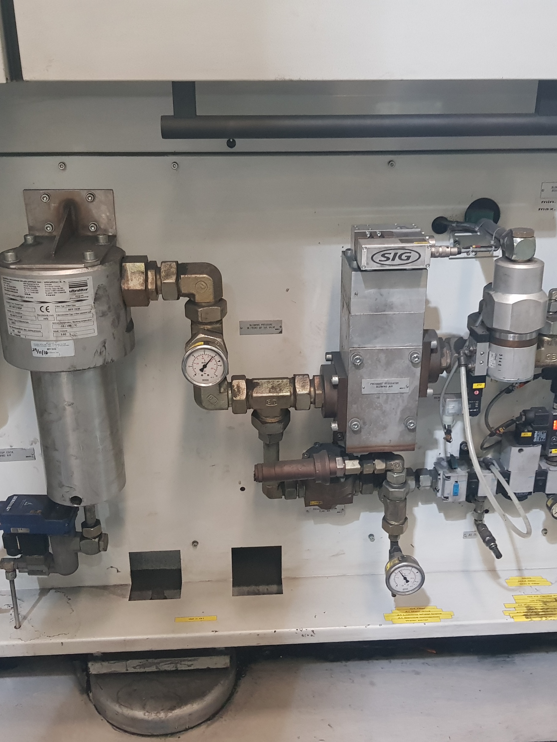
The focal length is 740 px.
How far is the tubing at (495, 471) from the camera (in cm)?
123.0
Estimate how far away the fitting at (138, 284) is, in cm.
112.8
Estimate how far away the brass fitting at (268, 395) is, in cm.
122.6
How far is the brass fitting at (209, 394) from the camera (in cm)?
121.5
